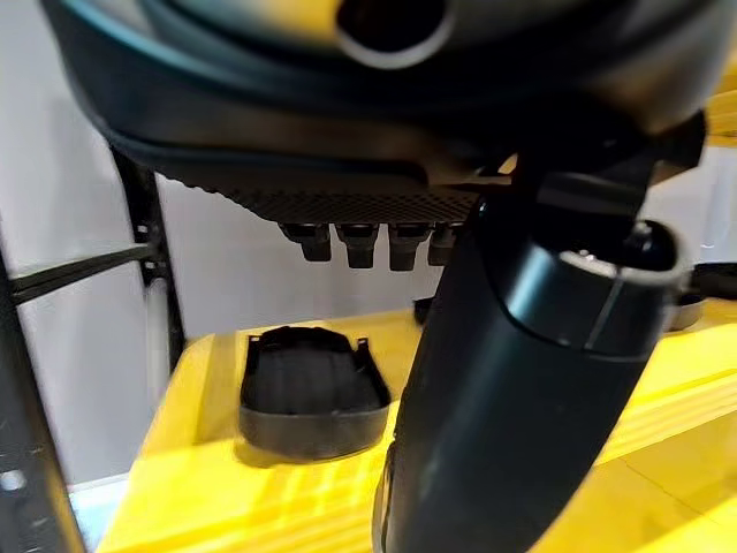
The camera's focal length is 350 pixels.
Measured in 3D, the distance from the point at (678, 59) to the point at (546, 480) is 3.2in.
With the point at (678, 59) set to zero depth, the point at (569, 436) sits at 0.9in.
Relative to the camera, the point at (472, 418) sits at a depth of 3.0in.
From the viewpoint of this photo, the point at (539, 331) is 2.5in away.
